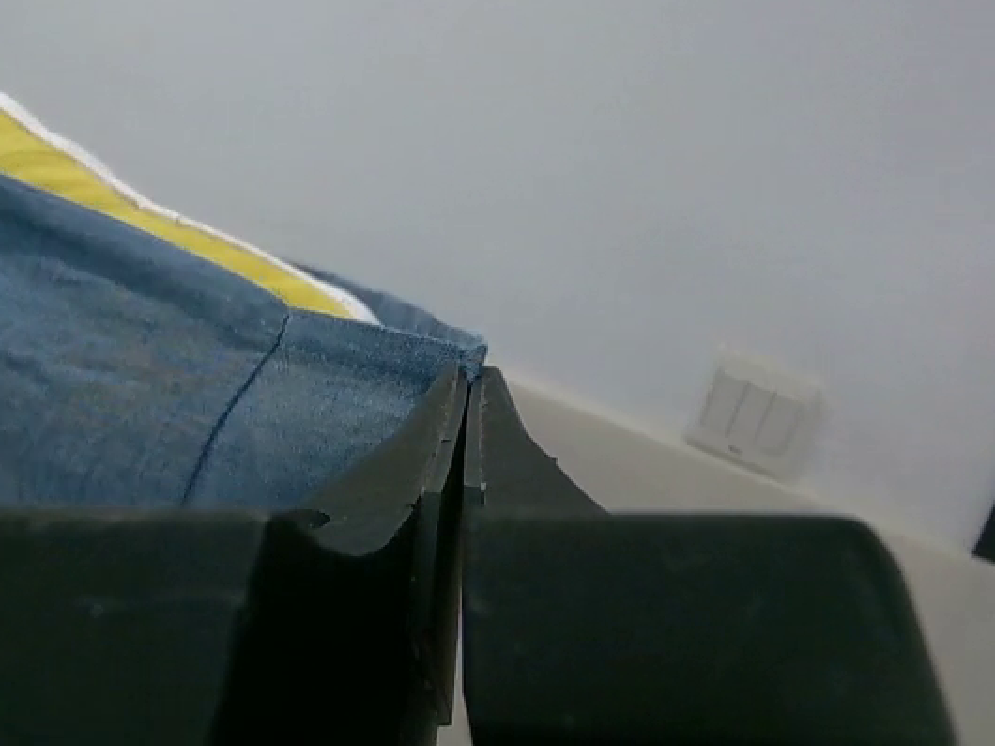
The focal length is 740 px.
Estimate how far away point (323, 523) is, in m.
0.07
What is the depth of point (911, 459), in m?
0.59
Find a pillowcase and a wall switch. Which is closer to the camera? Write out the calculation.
Pillowcase: at (72, 350), depth ≈ 16.9 cm
Wall switch: at (746, 406), depth ≈ 62.1 cm
Depths: 16.9 < 62.1
Closer to the camera: pillowcase
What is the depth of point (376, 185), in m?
0.68
